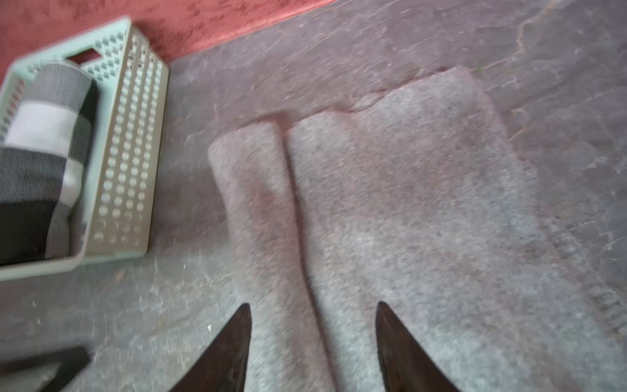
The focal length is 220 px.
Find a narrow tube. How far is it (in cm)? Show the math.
Position in the image: (258, 204)
Edges: (238, 268), (301, 256)
Size in pixels = sqrt((301 - 238)^2 + (268 - 256)^2) = 64 px
Physical size: about 6.2 cm
Distance from the camera = focal length * physical size / size in pixels = 220 * 6.2 / 64 = 21.3 cm
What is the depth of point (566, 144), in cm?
22.7
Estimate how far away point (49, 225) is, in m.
0.314
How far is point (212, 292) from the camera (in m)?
0.274
